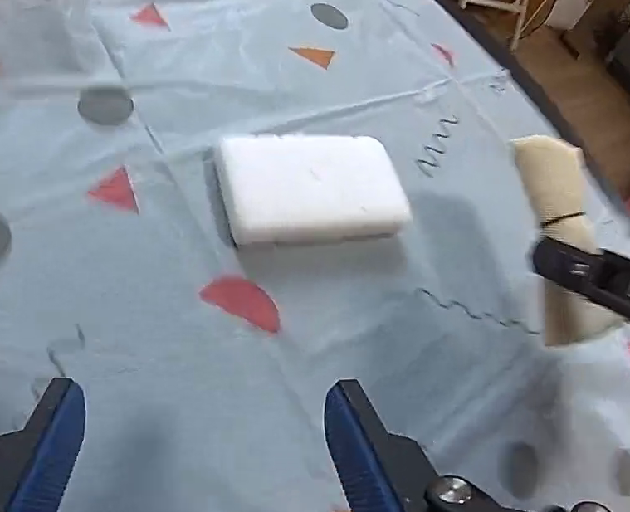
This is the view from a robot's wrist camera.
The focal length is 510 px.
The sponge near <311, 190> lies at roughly 0.252 meters from the camera.
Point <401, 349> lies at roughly 0.251 meters from the camera.
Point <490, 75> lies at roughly 0.419 meters from the camera.
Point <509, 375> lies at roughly 0.269 meters from the camera.
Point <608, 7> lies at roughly 1.902 meters from the camera.
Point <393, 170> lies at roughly 0.310 meters from the camera.
